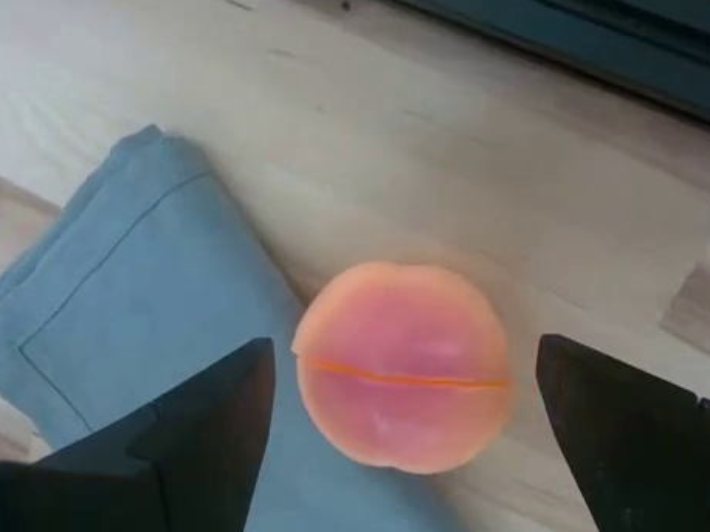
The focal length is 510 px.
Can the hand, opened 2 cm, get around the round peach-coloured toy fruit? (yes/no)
no
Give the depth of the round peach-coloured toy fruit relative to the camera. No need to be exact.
around 11 cm
